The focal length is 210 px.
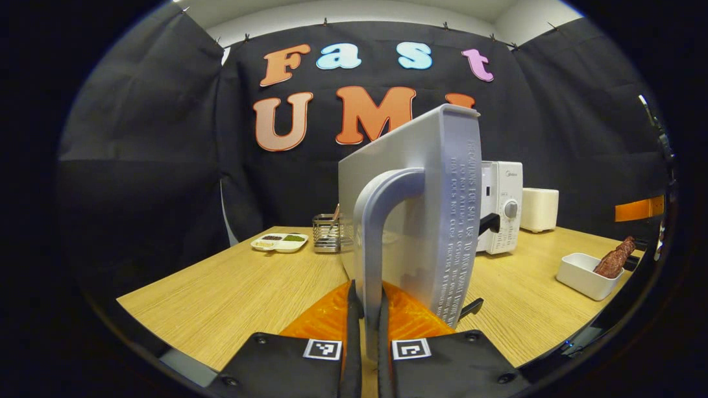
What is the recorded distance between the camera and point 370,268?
10.2 centimetres

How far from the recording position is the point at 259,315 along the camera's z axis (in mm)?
238

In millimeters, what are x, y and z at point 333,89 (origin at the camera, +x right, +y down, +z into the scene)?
(-100, -568, 832)

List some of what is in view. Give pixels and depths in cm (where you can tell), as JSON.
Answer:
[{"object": "door", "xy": [420, 214], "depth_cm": 11.4}, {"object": "wire holder", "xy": [328, 232]}, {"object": "tray", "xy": [586, 276]}]

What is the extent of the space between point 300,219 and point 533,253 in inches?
37.14

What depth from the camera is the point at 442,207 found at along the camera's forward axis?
0.313 feet

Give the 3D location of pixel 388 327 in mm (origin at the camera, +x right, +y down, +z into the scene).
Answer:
(16, 71, 82)

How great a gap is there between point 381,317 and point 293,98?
3.311 ft

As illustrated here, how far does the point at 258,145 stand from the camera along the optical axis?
2.949ft

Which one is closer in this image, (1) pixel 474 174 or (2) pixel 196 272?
(1) pixel 474 174

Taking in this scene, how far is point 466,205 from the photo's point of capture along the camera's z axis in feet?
0.32

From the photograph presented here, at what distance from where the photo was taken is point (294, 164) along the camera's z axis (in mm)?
903

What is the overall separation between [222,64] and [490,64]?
1639 mm

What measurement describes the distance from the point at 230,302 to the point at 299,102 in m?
0.91

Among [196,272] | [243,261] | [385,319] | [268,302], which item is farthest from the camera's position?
[243,261]

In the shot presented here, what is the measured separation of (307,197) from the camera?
0.94 meters

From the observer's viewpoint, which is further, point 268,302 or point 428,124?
point 268,302

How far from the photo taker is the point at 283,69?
84.4cm
